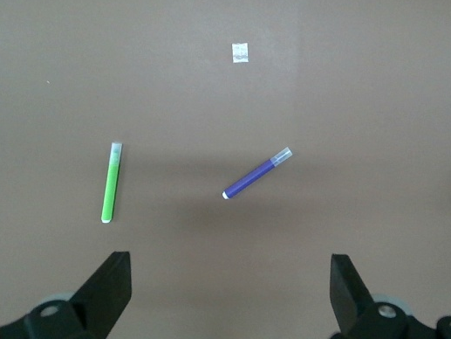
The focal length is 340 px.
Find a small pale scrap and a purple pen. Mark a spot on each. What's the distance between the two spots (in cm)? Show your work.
Small pale scrap: pixel (239, 48), depth ≈ 53.4 cm
Purple pen: pixel (283, 155), depth ≈ 55.5 cm
Offset in the image plane ≈ 18.4 cm
Depth offset = 55.5 - 53.4 = 2.1 cm
Straight-line distance = sqrt(offset in the image plane^2 + depth offset^2) = sqrt(18.4^2 + 2.1^2) = 18.5 cm
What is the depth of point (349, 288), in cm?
11.9
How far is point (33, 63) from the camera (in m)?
0.523
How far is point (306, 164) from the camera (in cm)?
56.0
